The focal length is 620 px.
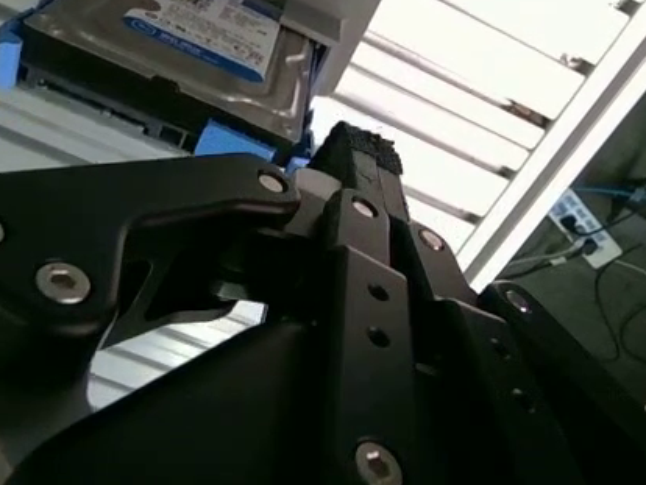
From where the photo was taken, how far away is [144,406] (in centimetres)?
6.8

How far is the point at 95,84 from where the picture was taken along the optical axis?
0.690 ft

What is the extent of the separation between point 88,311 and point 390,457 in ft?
0.122

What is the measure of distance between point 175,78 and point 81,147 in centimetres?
21.8

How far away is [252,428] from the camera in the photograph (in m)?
0.072

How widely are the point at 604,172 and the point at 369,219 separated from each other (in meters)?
1.366

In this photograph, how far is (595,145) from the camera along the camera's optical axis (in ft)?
1.272

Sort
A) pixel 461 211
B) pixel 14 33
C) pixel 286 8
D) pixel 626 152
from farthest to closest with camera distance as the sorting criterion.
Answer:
pixel 626 152, pixel 461 211, pixel 286 8, pixel 14 33

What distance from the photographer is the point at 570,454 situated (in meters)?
0.080

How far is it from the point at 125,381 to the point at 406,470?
0.506m

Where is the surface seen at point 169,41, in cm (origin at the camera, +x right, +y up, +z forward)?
(-5.9, 7.8, 23.4)

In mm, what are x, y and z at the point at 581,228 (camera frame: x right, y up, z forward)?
(585, 33, 1406)

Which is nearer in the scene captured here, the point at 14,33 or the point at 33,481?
the point at 33,481

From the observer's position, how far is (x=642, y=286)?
1.512m

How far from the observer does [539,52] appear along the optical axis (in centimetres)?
35.6

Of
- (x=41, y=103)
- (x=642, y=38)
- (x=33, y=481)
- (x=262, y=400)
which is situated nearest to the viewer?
(x=33, y=481)

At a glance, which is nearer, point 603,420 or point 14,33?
point 603,420

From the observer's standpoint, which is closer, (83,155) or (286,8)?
(286,8)

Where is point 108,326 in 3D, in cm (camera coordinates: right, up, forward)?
(-2.5, -1.0, 7.3)

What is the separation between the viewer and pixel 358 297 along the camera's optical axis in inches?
3.56

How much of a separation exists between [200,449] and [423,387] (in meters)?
0.038

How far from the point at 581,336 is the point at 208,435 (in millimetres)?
1701

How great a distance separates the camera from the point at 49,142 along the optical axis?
0.400m
